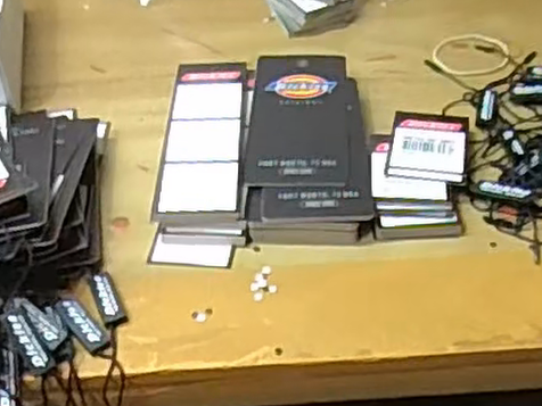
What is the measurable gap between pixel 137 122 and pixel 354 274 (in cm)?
15.8

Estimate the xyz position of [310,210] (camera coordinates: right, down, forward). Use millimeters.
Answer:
(18, 4, 351)

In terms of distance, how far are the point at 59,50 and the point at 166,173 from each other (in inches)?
6.30

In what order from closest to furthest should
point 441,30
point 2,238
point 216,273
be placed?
1. point 2,238
2. point 216,273
3. point 441,30

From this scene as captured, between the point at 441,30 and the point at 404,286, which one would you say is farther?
the point at 441,30

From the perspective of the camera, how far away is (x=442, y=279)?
1.104 feet

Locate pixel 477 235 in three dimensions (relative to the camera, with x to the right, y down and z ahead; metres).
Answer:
(0.094, 0.015, 0.355)

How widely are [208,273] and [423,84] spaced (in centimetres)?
17.7

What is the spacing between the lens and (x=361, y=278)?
340mm

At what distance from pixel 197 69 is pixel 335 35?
9.9 centimetres

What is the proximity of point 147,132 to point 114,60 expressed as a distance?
7.7 cm

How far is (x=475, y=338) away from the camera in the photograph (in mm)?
314

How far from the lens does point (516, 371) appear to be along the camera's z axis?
323 millimetres

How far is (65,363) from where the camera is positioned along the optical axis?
313 millimetres

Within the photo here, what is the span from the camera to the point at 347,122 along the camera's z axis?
39.7 cm

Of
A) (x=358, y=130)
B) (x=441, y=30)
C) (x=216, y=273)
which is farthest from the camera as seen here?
(x=441, y=30)

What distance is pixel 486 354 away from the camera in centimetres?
31.3

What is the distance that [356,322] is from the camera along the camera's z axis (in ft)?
1.060

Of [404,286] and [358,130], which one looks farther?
[358,130]

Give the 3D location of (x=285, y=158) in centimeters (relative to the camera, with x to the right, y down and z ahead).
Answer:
(0.7, -2.1, 37.7)

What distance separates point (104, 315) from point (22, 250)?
4.2cm

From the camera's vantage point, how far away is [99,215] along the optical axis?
0.377 metres

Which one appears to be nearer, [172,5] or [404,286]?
[404,286]
